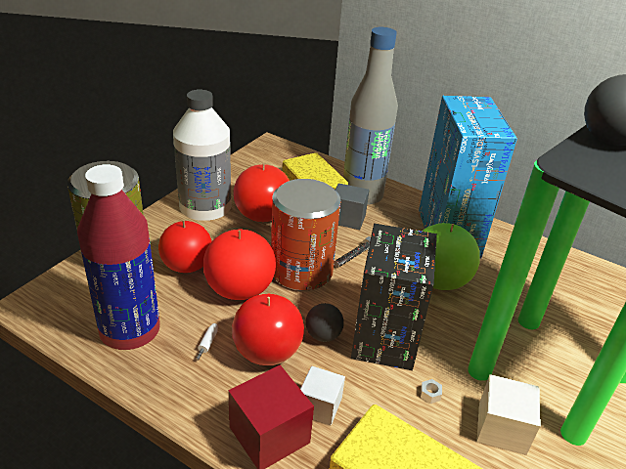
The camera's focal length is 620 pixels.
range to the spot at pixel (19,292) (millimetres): 678
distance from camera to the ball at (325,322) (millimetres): 624
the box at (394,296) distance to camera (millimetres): 570
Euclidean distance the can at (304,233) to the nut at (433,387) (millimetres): 203
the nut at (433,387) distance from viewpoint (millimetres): 604
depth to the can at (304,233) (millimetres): 653
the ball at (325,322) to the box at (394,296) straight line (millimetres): 89
